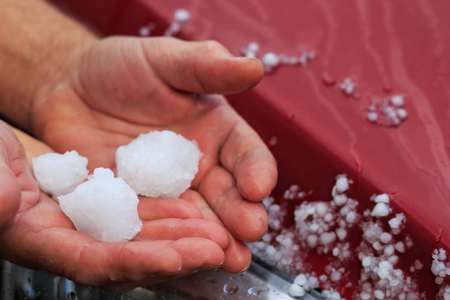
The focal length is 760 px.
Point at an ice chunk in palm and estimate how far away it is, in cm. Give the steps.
Position in the image: (159, 164)
Opposite edges: (116, 166), (199, 160)
Span in pixels = sqrt((199 - 116)^2 + (166 - 160)^2) = 83 px
Actual span: about 5.1 cm
Depth = focal length * actual span / span in pixels = 760 * 5.1 / 83 = 46.7 cm
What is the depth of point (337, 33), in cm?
52.2
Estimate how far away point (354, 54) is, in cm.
51.3
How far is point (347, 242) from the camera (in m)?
0.47
